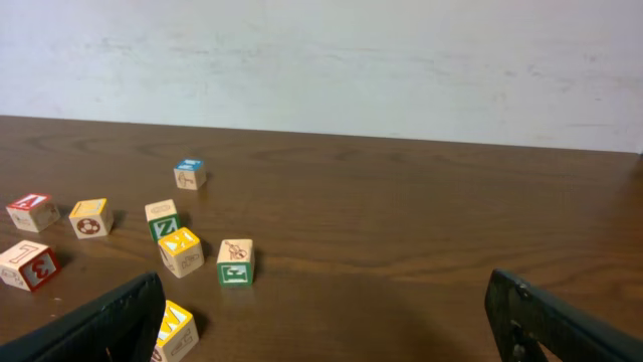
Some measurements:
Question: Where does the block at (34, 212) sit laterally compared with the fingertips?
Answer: The left-right offset of the block at (34, 212) with respect to the end effector is 304 mm left.

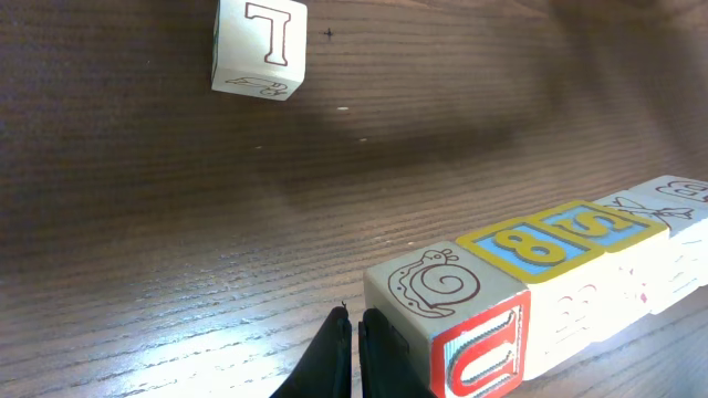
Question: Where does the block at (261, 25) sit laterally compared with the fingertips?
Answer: The left-right offset of the block at (261, 25) with respect to the end effector is 32 mm left.

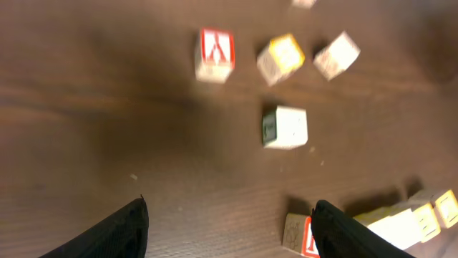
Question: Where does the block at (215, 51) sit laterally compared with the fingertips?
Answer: The left-right offset of the block at (215, 51) with respect to the end effector is 12 mm left.

